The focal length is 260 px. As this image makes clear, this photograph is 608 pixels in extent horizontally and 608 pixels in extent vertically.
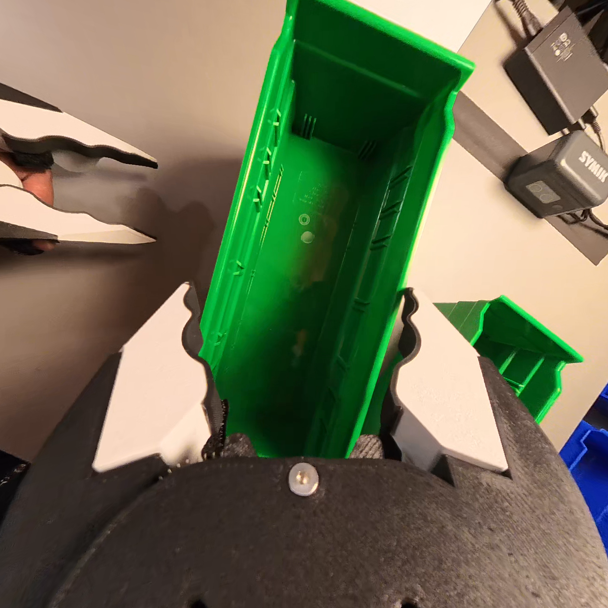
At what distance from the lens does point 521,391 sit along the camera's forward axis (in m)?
0.256

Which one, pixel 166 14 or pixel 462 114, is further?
pixel 462 114

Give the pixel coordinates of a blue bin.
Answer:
(589, 444)

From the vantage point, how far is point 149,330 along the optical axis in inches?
3.64

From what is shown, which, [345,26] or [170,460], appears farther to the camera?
[345,26]

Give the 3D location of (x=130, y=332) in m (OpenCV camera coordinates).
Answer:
(-0.188, 0.031, 0.276)

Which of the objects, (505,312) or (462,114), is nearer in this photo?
(505,312)

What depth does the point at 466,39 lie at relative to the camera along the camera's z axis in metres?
0.288

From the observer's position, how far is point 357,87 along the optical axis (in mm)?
165

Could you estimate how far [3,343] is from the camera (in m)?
0.262

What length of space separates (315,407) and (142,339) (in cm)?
15.7

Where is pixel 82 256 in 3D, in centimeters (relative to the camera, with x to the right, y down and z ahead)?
(-22.8, -4.9, 26.3)

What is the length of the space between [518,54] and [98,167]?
462 mm

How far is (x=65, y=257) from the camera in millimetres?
261

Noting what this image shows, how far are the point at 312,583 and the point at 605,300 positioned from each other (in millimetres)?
515

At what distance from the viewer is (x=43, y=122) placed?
7.25 inches

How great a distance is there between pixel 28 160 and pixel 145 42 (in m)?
0.164

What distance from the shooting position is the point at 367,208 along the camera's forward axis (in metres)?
0.209

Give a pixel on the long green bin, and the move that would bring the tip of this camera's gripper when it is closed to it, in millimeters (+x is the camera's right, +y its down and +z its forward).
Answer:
(312, 246), offset (9, -35, 70)
